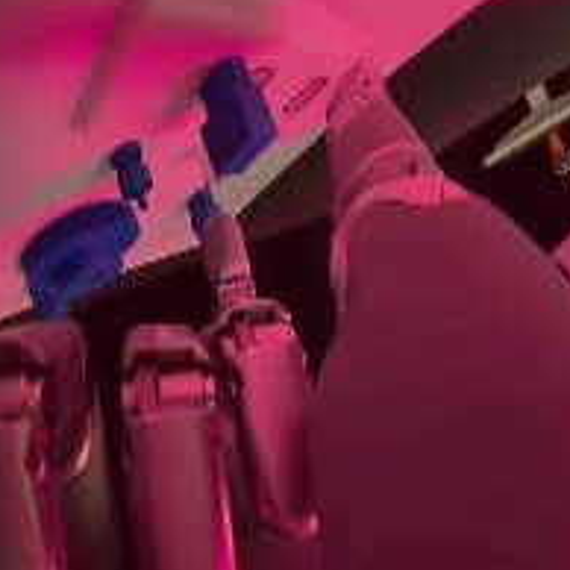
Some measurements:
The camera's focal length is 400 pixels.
For this image, determine the depth of the blue block at (236, 110).
A. 11.4cm
B. 61.3cm
C. 19.9cm
D. 35.0cm
A
Depth ordering question: point (239, 133) in front of point (192, 192) relative to the camera?
A. No
B. Yes
B
Tell me how far into the scene point (77, 86) sits, measured from the camera.
A. 10.5cm
B. 15.7cm
A
Tell me whether point (86, 77) is closer to the camera than point (442, 39).
A. Yes
B. No
A
